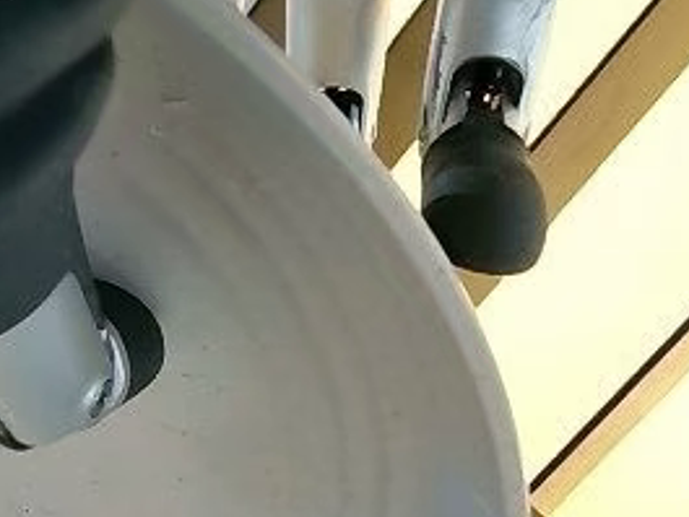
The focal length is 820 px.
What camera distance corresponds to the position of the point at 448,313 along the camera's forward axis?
0.340ft

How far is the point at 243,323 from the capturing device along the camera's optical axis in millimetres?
117

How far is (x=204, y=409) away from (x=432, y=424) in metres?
0.036

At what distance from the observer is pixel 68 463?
142 mm

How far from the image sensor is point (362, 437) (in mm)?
126

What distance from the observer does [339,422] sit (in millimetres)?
126

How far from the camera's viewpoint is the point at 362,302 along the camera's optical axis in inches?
4.28

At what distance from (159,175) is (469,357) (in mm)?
46

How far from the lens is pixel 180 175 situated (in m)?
0.104

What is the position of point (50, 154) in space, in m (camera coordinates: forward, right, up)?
(0.073, -0.026, 0.010)

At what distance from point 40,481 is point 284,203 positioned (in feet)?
0.263

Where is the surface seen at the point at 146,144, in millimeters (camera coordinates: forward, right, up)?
(101, -24, 14)

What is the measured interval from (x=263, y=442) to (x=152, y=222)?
0.044 m

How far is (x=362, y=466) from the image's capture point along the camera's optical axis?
5.07 inches

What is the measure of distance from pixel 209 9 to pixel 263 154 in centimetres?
1.8

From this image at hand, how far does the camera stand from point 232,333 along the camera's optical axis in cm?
11.9

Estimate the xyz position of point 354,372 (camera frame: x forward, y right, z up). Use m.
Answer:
(0.118, 0.001, -0.016)

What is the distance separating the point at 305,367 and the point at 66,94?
0.200 ft
